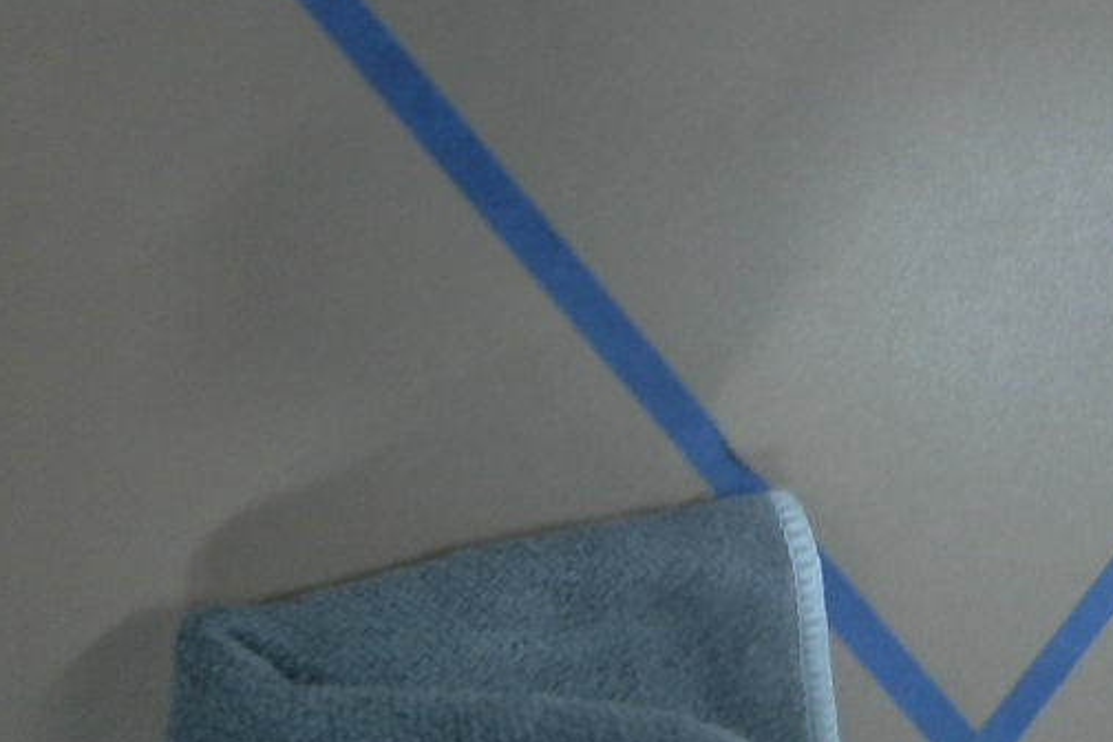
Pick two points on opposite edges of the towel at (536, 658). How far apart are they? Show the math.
Physical size ≈ 12.7 cm
Edges: (177, 658), (829, 658)
Size in pixels = 829 - 177 = 652 px
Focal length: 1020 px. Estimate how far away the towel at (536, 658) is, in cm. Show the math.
Distance = focal length * physical size / size in pixels = 1020 * 12.7 / 652 = 19.9 cm
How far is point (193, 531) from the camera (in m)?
0.192
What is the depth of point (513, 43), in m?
0.216
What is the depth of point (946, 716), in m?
0.240
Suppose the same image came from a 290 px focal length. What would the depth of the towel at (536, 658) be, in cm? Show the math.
Distance = focal length * physical size / size in pixels = 290 * 12.7 / 652 = 5.6 cm
